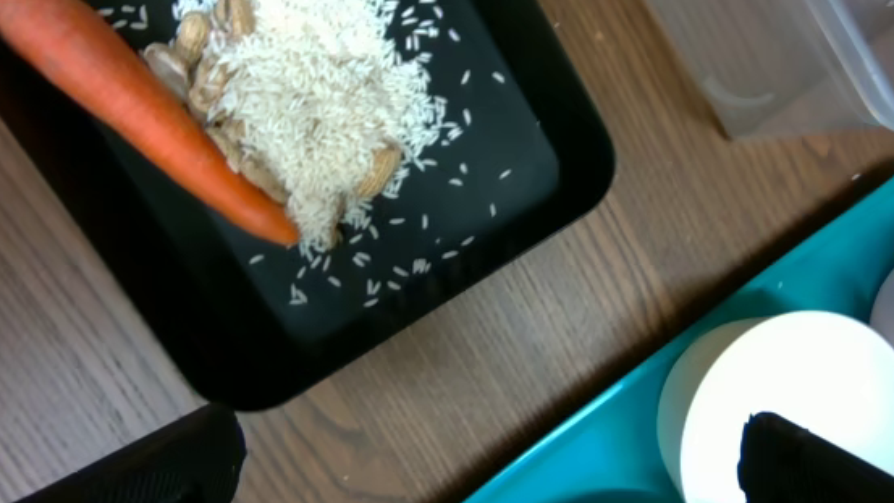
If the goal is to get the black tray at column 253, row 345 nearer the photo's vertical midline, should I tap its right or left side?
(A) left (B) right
(A) left
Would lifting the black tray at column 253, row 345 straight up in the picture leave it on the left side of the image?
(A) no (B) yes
(B) yes
